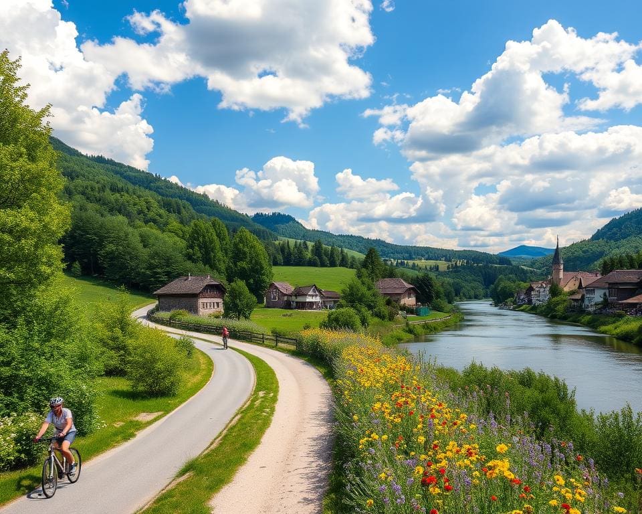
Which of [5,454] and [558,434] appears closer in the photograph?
[5,454]

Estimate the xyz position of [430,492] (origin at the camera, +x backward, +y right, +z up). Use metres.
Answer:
(-5.45, 1.44, -3.11)

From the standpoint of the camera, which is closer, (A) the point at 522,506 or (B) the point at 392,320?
(A) the point at 522,506

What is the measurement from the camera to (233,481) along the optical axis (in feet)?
31.0

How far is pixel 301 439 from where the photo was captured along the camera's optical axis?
12344 millimetres

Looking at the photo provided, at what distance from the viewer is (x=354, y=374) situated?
551 inches

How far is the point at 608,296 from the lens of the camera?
7669cm

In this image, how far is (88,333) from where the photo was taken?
52.5 ft

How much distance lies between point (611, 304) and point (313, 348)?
63.7 metres

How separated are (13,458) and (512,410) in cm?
1455

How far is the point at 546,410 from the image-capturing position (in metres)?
14.0

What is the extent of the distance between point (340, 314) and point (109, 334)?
74.6 ft

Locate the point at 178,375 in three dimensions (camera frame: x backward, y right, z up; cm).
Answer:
(-1925, -665, -550)

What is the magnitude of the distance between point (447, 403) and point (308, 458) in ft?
12.7

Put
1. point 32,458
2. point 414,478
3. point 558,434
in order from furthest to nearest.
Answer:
point 558,434, point 32,458, point 414,478

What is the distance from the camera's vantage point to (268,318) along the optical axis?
64.9m

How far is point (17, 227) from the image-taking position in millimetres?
13078

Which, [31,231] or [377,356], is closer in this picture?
[31,231]

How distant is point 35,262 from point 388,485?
532 inches

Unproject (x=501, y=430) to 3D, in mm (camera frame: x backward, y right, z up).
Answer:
(-9539, 4160, -3990)

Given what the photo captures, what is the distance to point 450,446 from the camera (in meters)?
5.97

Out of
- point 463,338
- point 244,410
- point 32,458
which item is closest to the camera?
point 32,458

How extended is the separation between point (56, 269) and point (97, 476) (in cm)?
841
